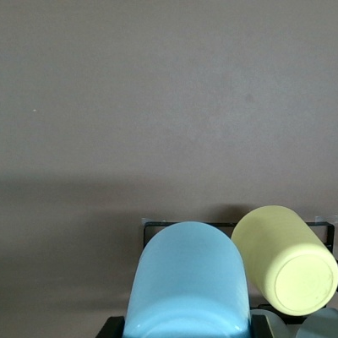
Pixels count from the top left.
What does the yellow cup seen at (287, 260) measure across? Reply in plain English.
The breadth of the yellow cup seen at (287, 260) is about 6.1 cm.
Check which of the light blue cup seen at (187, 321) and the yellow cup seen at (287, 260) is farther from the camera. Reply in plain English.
Of the light blue cup seen at (187, 321) and the yellow cup seen at (287, 260), the more remote from the camera is the yellow cup.
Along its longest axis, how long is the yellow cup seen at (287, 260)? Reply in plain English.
Measured end to end, the yellow cup seen at (287, 260) is approximately 10.1 cm.
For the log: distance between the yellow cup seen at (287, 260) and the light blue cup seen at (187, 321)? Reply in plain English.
The distance separating the yellow cup seen at (287, 260) and the light blue cup seen at (187, 321) is roughly 12.1 cm.
